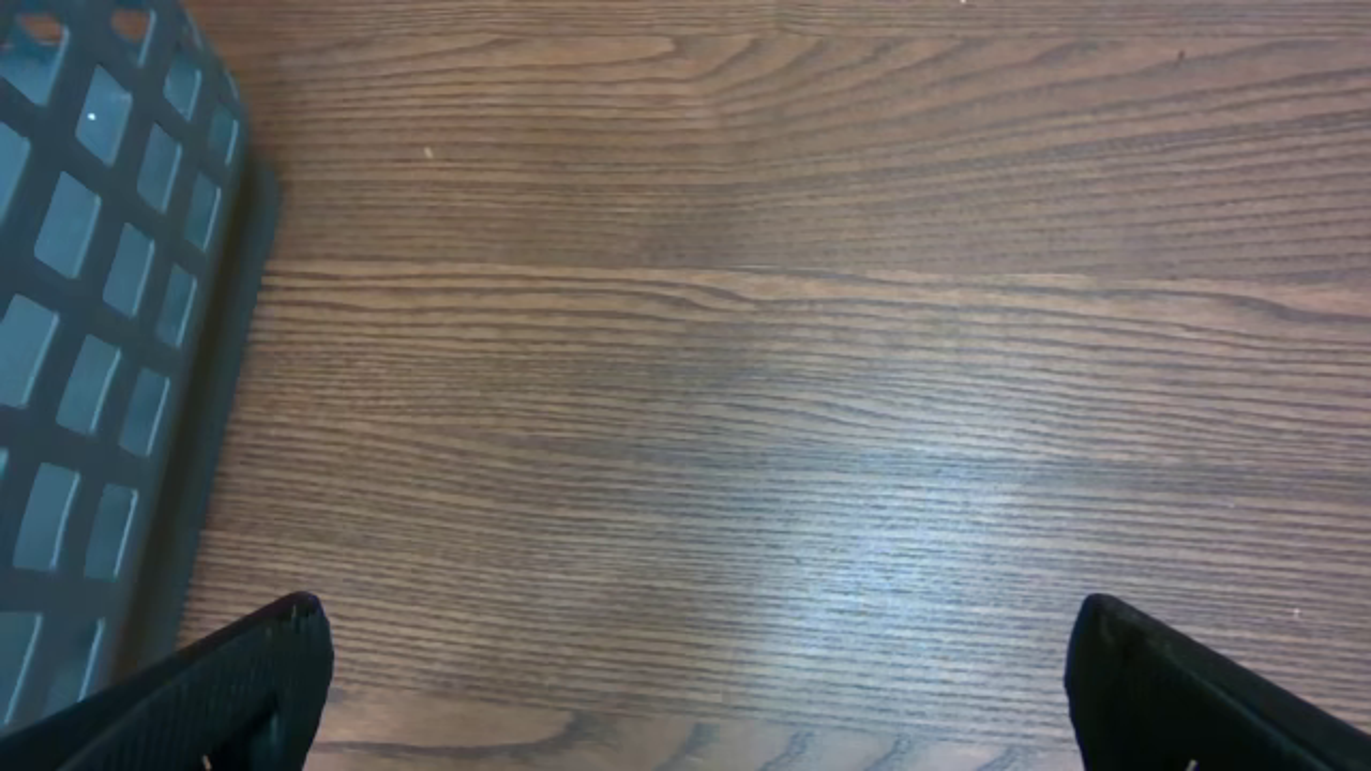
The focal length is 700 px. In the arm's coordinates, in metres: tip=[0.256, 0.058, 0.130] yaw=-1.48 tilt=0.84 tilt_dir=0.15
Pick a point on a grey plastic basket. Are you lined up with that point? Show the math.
Grey plastic basket: pixel (136, 191)
Spot straight below the gripper: (712, 652)
Error right in the image ≈ -0.167 m
Error up in the image ≈ 0.123 m
Image right, in the arm's axes = (cos(yaw), sin(yaw)) = (cos(-1.48), sin(-1.48)) = (0.091, -0.996)
Image up, in the arm's axes = (-sin(yaw), cos(yaw)) = (0.996, 0.091)
Move = error right × image right + error up × image up = -0.167 × (0.091, -0.996) + 0.123 × (0.996, 0.091) = (0.107, 0.178) m
Goal = tip + move = (0.256, 0.058) + (0.107, 0.178) = (0.363, 0.236) m
Length of the move = √(0.107² + 0.178²) = 0.208 m
Lined up (within 0.02 m)? 0.208 ≥ 0.02, so no
